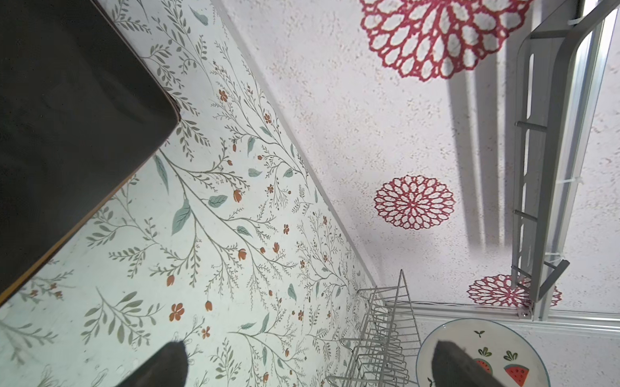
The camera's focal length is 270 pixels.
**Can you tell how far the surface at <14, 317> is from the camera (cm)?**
Approximately 17.4 centimetres.

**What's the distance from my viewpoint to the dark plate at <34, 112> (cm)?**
Estimated at 16.4 centimetres.

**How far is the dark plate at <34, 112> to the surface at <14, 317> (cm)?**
Around 12.8 centimetres, point to point.

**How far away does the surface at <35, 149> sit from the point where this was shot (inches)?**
That's 6.3 inches.

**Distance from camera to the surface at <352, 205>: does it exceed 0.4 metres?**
Yes.

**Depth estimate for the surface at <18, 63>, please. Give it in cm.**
Maybe 16.2 centimetres.

